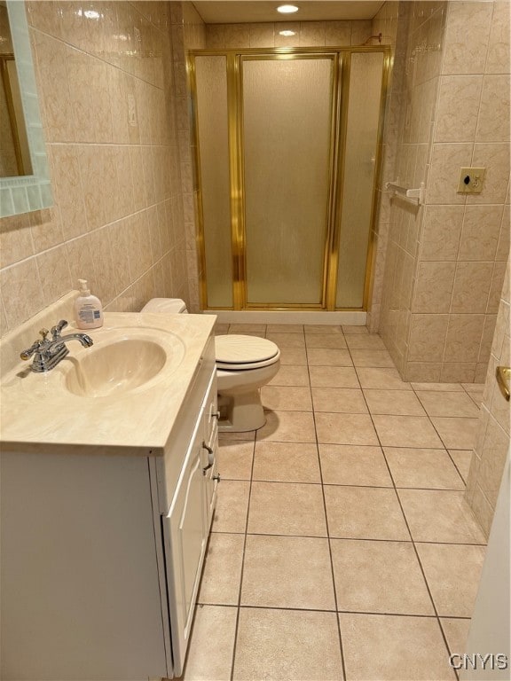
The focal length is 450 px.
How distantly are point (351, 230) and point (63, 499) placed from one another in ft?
9.47

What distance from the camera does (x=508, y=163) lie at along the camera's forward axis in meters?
2.21

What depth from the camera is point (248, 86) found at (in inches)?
119

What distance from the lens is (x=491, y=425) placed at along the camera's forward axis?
1.59 m

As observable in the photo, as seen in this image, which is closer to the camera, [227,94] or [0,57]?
[0,57]

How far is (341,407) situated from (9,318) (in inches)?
67.7

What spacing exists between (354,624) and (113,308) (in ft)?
4.54

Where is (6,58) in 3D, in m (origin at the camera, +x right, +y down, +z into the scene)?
(-0.61, -0.69, 1.10)

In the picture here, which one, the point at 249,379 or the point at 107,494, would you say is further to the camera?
the point at 249,379

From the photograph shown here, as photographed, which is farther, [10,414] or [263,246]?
[263,246]

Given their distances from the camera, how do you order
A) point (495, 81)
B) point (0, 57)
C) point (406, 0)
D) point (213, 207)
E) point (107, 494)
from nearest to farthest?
point (107, 494), point (0, 57), point (495, 81), point (406, 0), point (213, 207)

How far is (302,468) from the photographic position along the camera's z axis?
1.96 metres

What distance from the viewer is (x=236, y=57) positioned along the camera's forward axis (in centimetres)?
296

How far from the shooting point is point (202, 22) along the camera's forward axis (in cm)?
336

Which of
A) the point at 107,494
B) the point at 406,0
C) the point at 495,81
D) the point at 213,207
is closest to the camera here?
the point at 107,494

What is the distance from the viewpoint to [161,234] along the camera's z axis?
2574mm

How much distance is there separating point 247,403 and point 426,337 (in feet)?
3.75

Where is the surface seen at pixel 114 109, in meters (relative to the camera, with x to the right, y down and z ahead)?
(-0.56, -0.92, 1.81)

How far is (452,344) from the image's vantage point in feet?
8.50

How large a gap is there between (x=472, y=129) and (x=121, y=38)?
5.40 ft

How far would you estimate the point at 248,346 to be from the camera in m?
2.15

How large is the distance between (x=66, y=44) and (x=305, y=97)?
202 cm

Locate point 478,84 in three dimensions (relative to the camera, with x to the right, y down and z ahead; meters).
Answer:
(1.04, -1.20, 2.11)
